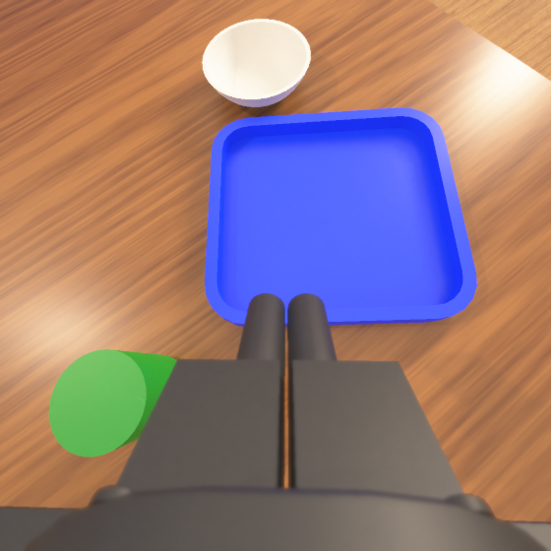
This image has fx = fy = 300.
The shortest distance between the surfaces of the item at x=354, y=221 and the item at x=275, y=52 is 1 cm.
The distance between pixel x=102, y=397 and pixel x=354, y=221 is 17 cm.
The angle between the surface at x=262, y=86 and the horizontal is 0°.
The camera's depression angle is 72°.
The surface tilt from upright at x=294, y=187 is 90°.
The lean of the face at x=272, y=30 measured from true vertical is 24°.
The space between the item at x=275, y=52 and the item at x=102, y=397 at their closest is 18 cm.
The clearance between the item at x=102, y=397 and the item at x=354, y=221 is 4 cm.
